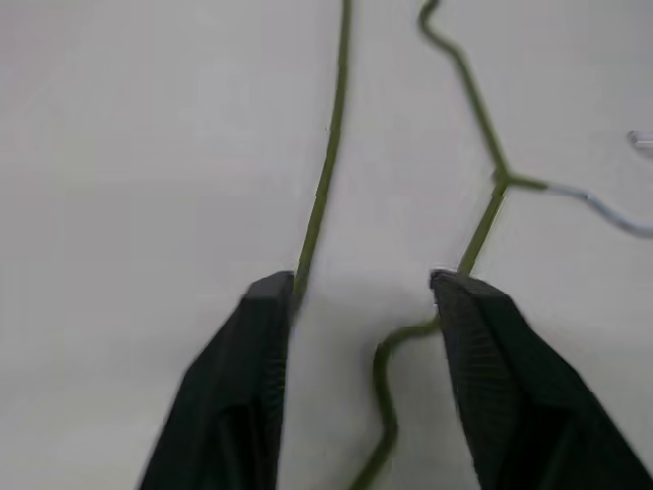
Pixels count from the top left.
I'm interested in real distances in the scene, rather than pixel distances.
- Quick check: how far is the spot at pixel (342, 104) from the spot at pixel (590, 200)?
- 4.2 in
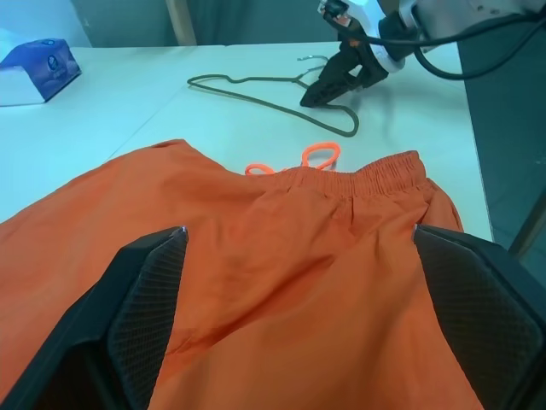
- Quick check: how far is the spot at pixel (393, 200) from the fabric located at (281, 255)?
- 3.8 in
